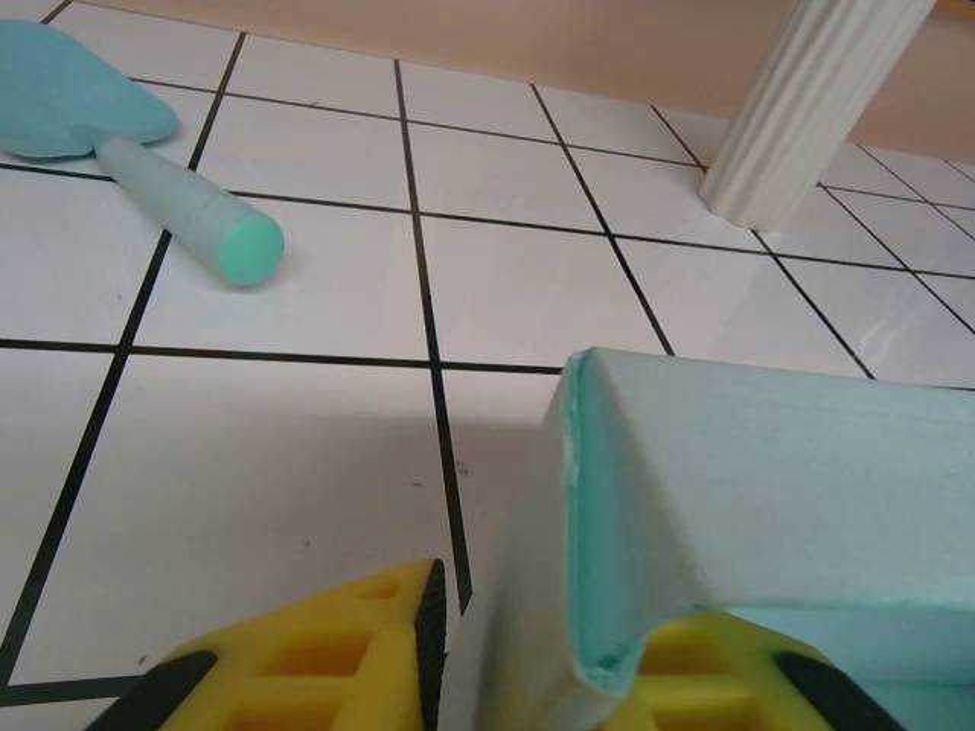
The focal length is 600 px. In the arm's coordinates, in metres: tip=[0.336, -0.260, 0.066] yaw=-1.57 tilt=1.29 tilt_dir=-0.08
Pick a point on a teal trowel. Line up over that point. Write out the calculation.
Teal trowel: at (69, 105)
Spot straight below the gripper: (493, 588)
Error right in the image ~ -0.174 m
Error up in the image ~ 0.220 m
Image right, in the arm's axes = (cos(yaw), sin(yaw)) = (cos(-1.57), sin(-1.57)) = (0.001, -1.000)
Image up, in the arm's axes = (-sin(yaw), cos(yaw)) = (1.000, 0.001)
Move = error right * image right + error up * image up = -0.174 * (0.001, -1.000) + 0.220 * (1.000, 0.001) = (0.220, 0.174) m
Goal = tip + move = (0.336, -0.260) + (0.220, 0.174) = (0.556, -0.086) m
Distance to move = sqrt(0.220**2 + 0.174**2) = 0.280 m
Lined up before the move (within 0.02 m)? 0.280 >= 0.02, so no
